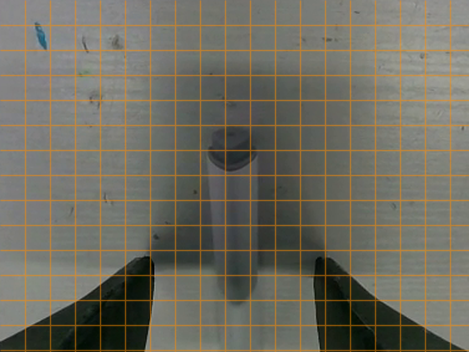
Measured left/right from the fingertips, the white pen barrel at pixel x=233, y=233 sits 2 mm left.
